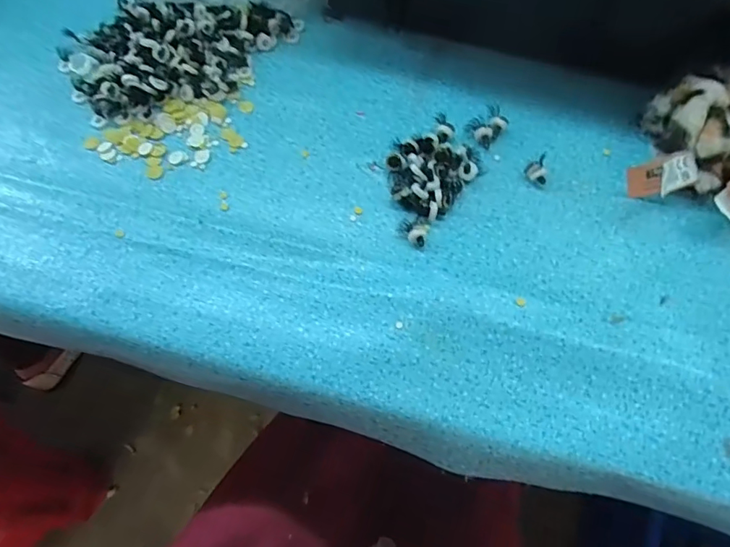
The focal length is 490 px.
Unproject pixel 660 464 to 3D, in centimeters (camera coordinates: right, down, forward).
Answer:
(15.9, 10.3, 25.7)

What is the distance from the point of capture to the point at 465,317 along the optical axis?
293mm

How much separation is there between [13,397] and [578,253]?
3.461 ft

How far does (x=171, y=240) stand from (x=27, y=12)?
0.952 feet

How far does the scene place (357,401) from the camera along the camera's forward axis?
0.280m

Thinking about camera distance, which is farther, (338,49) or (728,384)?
(338,49)

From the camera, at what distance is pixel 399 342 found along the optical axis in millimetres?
291

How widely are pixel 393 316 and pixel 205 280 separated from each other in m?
0.124

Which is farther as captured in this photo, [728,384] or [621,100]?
[621,100]

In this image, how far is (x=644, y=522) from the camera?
0.654 metres

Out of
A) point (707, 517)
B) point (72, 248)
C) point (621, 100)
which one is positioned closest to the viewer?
point (707, 517)

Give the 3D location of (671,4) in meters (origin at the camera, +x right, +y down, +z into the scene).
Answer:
(0.211, -0.185, 0.342)

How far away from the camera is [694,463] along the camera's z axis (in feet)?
0.838

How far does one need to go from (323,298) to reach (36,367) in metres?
0.828

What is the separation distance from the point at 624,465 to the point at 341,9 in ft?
1.287

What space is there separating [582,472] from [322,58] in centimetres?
35.0

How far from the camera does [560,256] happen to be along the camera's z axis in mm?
315

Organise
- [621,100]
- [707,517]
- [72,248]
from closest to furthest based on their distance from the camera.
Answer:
[707,517] < [72,248] < [621,100]

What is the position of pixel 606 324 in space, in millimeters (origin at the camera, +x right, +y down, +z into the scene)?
(144, 31, 289)

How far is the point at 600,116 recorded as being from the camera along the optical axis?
0.364 metres

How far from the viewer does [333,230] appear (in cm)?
33.1

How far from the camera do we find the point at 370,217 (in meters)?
0.336
